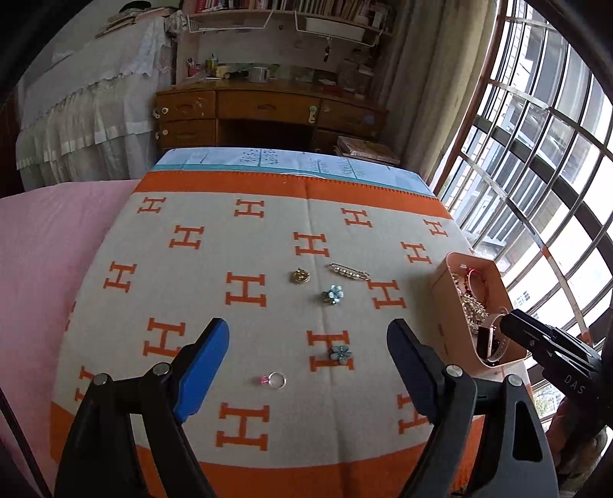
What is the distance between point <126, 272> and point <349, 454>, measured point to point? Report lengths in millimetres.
Around 326 millimetres
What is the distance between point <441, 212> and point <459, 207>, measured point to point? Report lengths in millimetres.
Around 574 millimetres
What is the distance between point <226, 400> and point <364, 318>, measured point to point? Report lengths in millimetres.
Around 172 millimetres
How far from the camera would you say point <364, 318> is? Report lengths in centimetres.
Around 25.8 centimetres
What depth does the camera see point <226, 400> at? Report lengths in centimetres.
Around 17.8 centimetres
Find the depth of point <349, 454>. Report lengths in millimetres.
Around 158 millimetres
